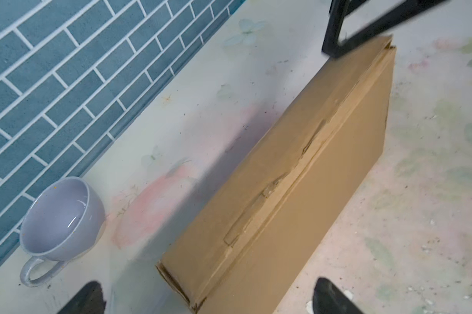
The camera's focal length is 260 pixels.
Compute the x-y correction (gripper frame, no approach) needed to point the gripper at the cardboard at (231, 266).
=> Right 2.1cm, then down 7.3cm
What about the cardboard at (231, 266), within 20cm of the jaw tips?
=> Yes
